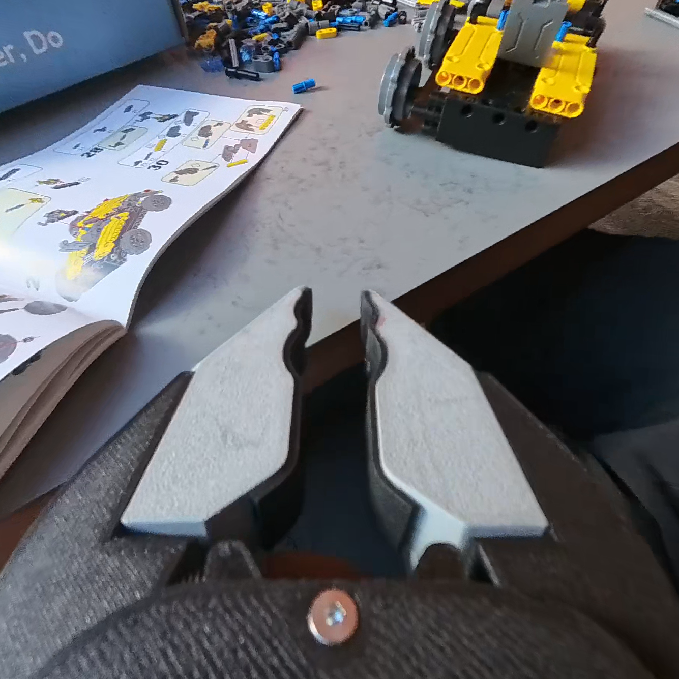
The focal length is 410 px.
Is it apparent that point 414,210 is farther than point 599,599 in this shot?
Yes

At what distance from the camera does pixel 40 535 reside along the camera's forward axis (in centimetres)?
6.3

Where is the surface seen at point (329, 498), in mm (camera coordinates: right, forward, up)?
(-4, 162, -62)

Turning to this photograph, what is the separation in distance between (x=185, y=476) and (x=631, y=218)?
137.7 centimetres

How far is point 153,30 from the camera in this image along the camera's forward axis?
284mm

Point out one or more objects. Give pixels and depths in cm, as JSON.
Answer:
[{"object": "blue cardboard box", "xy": [8, 38], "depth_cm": 23.5}, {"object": "open instruction booklet", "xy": [61, 223], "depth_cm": 18.4}, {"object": "grey speckled table", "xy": [352, 212], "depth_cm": 20.1}]

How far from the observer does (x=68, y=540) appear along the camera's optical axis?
0.062 meters

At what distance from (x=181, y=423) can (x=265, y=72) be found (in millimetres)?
295

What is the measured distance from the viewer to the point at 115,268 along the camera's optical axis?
170 mm

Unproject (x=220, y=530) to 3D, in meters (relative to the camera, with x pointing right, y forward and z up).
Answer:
(-0.019, 0.064, -0.030)

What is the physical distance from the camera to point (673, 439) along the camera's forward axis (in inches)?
8.00

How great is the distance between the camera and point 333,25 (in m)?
0.320

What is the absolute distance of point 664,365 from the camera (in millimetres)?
257

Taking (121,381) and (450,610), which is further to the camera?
(121,381)

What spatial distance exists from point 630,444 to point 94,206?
0.289 meters

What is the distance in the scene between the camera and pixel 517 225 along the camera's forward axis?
19.1cm

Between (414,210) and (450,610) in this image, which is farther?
(414,210)

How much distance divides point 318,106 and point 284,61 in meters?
0.073
